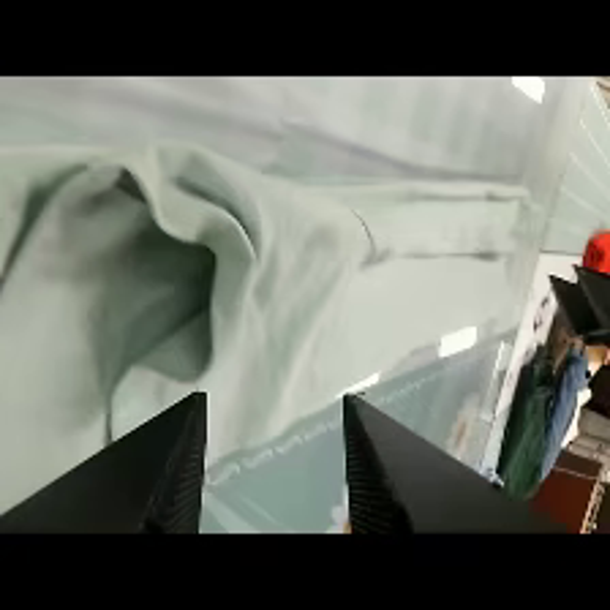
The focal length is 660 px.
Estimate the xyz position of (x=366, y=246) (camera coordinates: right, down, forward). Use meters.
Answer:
(0.054, -0.046, 0.434)

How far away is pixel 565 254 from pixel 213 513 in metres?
0.882

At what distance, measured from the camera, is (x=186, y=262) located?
288 mm

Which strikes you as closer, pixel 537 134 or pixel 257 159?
pixel 257 159

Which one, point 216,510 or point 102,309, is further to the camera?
point 216,510

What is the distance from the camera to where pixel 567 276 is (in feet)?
3.731

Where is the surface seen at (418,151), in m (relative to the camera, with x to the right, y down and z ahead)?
(0.094, -0.116, 0.461)

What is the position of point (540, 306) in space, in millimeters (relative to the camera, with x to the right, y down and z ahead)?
(397, -14, 1012)

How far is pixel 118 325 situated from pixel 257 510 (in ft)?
0.631

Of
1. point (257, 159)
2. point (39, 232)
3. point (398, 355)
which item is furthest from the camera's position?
point (398, 355)

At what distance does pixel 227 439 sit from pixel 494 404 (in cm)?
66.2

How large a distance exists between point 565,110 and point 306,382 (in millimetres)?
579

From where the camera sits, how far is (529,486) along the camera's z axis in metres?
1.316

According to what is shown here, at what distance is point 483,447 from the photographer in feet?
3.109

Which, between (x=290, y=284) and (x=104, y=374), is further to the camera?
(x=290, y=284)

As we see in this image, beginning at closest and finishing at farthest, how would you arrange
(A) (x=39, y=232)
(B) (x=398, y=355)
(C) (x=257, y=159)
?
(A) (x=39, y=232), (C) (x=257, y=159), (B) (x=398, y=355)

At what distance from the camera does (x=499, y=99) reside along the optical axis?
578mm

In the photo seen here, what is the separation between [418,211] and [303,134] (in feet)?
0.593

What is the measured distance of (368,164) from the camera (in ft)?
1.332

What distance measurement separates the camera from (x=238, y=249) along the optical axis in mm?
317

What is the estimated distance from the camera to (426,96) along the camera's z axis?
44.7 cm

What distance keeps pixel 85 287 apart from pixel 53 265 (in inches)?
0.71

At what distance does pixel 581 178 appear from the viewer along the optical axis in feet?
3.289
